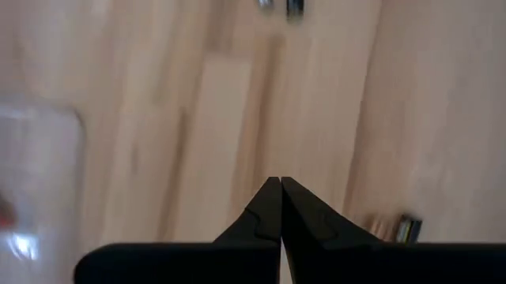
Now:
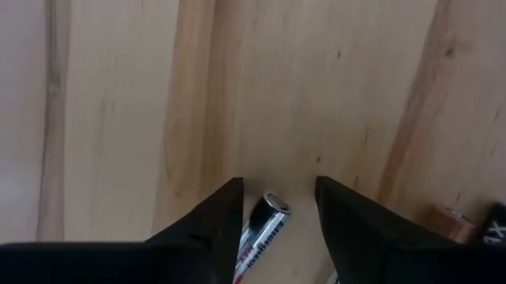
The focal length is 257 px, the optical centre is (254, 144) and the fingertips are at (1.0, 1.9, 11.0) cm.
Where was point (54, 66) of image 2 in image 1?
[182, 146]
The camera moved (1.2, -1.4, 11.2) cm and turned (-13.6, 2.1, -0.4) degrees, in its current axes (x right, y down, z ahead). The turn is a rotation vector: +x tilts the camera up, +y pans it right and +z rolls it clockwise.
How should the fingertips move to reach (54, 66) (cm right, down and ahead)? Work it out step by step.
Same point in image 1: (182, 146)
Lens distortion: small
Without the rotation = (182, 146) rotated by (13.6, -2.1, 0.4) degrees = (170, 83)
Disparity in x = 170 - 54 = 116 px
Pixels from centre = 170 - 254 = -84 px
Depth = (focal length * move right - pixels from centre * move ahead) / disparity = (257 * 1.2 - (-84) * 11.2) / 116 = (308.4 - (-940.8)) / 116 = 1249.2 / 116 = 10.8 cm
Right of the camera = (x - centre x) * depth / focal length = (54 - 254) * 10.8 / 257 = -8.4 cm
Down from the camera = (y - centre y) * depth / focal length = (66 - 144) * 10.8 / 257 = -3.3 cm
Offset = (right, down, depth) - fingertips = (-8.4, -3.3, 10.8) - (1.0, 1.9, 11.0) = (-9.4, -5.2, -0.2) cm
Between the fingers? no
